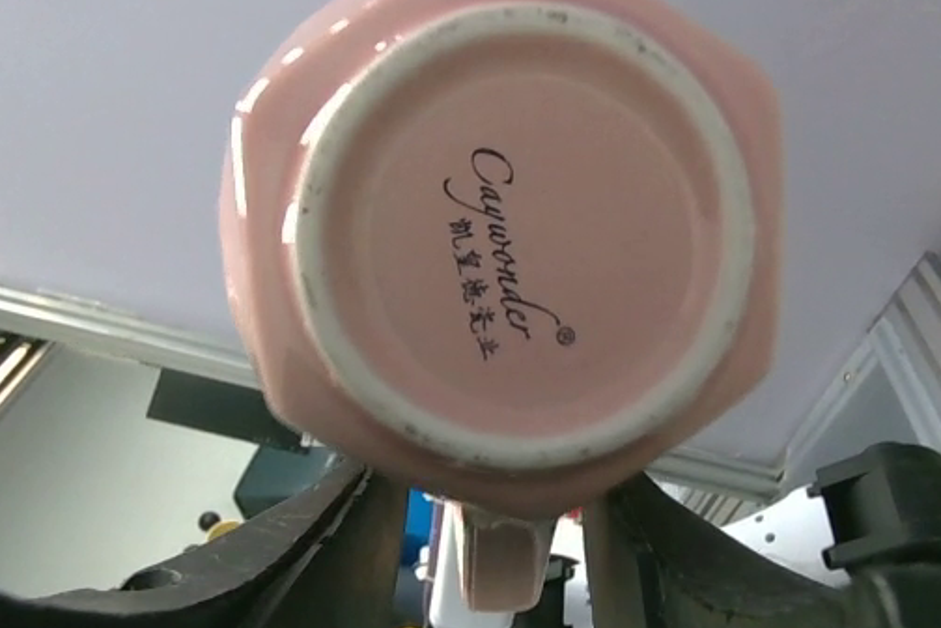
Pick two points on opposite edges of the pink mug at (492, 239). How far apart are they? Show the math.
Real size ≈ 6.7 cm
Opposite edges: (303, 429), (702, 30)
Size in the image = √((702 − 303)² + (429 − 30)²) = 564 px
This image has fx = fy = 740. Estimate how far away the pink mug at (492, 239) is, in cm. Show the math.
Distance from the camera = focal length × real size ÷ size in the image = 740 × 6.7 ÷ 564 = 8.8 cm
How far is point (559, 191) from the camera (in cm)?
8.6
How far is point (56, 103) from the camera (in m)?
0.602
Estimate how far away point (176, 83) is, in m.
0.584
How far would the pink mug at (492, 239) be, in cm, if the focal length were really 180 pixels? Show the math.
Distance from the camera = focal length × real size ÷ size in the image = 180 × 6.7 ÷ 564 = 2.1 cm
